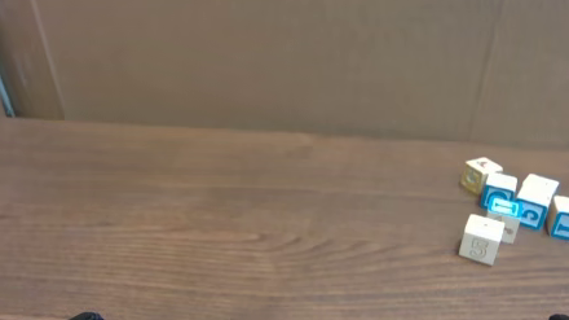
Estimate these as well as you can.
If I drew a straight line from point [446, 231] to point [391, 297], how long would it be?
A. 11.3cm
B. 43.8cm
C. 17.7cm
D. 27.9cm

A.

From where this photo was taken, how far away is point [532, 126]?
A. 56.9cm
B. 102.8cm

A.

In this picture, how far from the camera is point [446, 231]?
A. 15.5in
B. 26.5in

A.

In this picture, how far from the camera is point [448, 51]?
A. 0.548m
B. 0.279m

A.

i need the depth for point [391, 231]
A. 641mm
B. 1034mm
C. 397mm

C.

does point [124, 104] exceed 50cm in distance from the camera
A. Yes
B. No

A.

